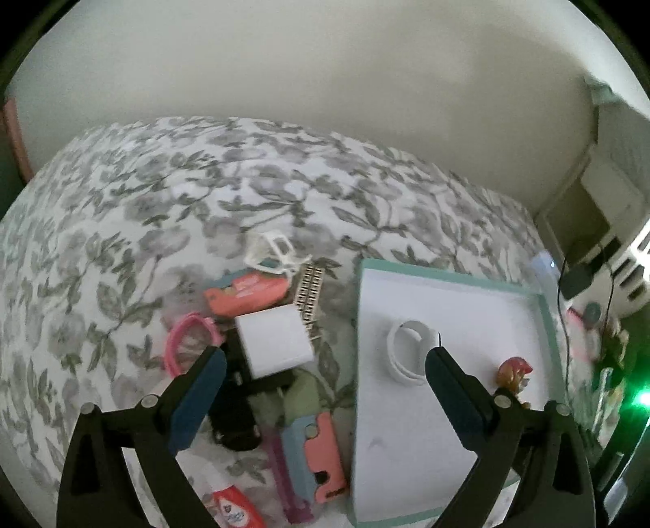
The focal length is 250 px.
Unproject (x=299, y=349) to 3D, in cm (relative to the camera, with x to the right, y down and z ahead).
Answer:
(-1.6, 4.5, 15.3)

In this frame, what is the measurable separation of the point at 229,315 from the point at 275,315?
0.181 feet

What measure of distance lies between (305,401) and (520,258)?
0.407 meters

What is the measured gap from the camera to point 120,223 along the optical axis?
0.765 ft

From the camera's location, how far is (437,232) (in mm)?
308

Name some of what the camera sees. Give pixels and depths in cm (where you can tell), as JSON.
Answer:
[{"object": "pink ring", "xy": [191, 341]}, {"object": "coral case", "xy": [246, 295], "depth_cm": 20.0}, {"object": "floral bedspread", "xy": [163, 195], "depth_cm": 25.7}, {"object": "white cube", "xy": [274, 341], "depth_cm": 15.1}]

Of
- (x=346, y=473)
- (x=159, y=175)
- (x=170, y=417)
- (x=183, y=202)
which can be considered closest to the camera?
(x=170, y=417)

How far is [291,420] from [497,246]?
0.380m

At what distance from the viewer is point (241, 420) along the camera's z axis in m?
0.147

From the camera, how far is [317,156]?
0.357 meters

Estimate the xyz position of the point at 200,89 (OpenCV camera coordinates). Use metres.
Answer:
(-0.269, -0.410, 0.374)

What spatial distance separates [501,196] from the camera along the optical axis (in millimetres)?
436

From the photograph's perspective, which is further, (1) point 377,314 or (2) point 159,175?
(2) point 159,175

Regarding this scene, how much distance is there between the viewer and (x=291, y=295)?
0.711 feet

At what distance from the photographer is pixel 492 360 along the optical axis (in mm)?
222

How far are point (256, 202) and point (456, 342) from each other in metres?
0.276

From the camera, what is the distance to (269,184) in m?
0.303

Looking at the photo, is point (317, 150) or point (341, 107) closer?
point (317, 150)
